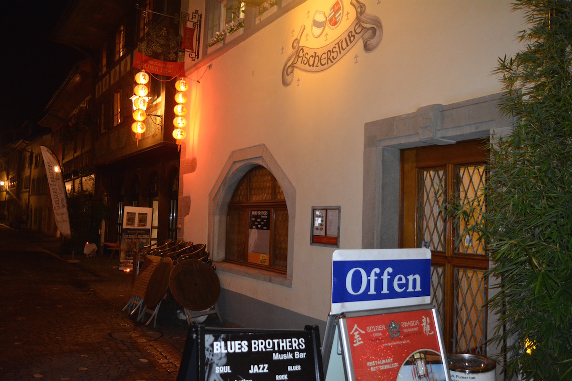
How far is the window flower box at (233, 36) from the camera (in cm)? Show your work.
Opposite edges: (224, 40), (244, 29)
Real size ~ 40.7 cm
Size in the image = sqrt((244 - 224)**2 + (40 - 29)**2) = 23 px
Focal length ~ 490 px
Distance = focal length * real size / size in the image = 490 * 40.7 / 23 = 867.1 cm
